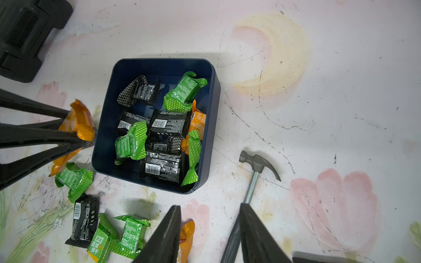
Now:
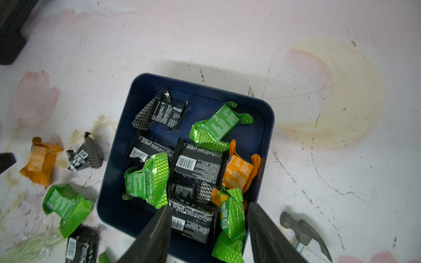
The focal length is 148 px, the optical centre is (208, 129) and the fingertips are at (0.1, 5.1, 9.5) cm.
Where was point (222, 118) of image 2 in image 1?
[184, 85]
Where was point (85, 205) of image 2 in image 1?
[88, 177]
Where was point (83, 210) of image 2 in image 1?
[86, 181]
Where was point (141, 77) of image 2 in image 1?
[121, 62]
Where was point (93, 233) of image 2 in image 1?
[94, 199]
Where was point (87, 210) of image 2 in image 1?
[89, 181]
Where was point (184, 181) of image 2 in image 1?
[159, 138]
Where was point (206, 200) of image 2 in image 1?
[177, 150]
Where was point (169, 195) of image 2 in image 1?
[147, 148]
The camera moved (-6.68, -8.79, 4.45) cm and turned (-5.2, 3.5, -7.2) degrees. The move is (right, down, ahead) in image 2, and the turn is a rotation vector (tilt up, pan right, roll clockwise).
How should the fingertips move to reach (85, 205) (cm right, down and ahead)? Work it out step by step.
Match in image 1: (88, 177)
Lens distortion: small
Without the rotation = (88, 177) rotated by (5.2, -3.5, 7.2) degrees = (70, 148)
Shift in y = 148 − 205 = -57 px
Pixels from centre = 148 − 129 = 19 px
Depth = (focal length × move down − pixels from centre × move ahead) ÷ shift = (148 × (-8.79) − 19 × 4.45) ÷ (-57) = (-1300.92 − 84.55) ÷ (-57) = -1385.47 ÷ (-57) = 24.3 cm
Right of the camera ≈ -20.3 cm
Down from the camera ≈ 11.7 cm
Offset = (right, down, depth) − fingertips = (-20.3, 11.7, 24.3) − (0.1, 5.1, 9.5) = (-20.4, 6.6, 14.8) cm
Between the fingers? no
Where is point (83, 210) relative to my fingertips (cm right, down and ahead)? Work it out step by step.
Match in image 1: (86, 181)
Lens distortion: small
Without the rotation = (86, 181) rotated by (5.2, -3.5, 7.2) degrees = (68, 152)
Shift in y = 152 − 210 = -58 px
Pixels from centre = 152 − 129 = 23 px
Depth = (focal length × move down − pixels from centre × move ahead) ÷ shift = (148 × (-8.79) − 23 × 4.45) ÷ (-58) = (-1300.92 − 102.35) ÷ (-58) = -1403.27 ÷ (-58) = 24.2 cm
Right of the camera ≈ -20.5 cm
Down from the camera ≈ 12.5 cm
Offset = (right, down, depth) − fingertips = (-20.5, 12.5, 24.2) − (0.1, 5.1, 9.5) = (-20.6, 7.4, 14.7) cm
Between the fingers? no
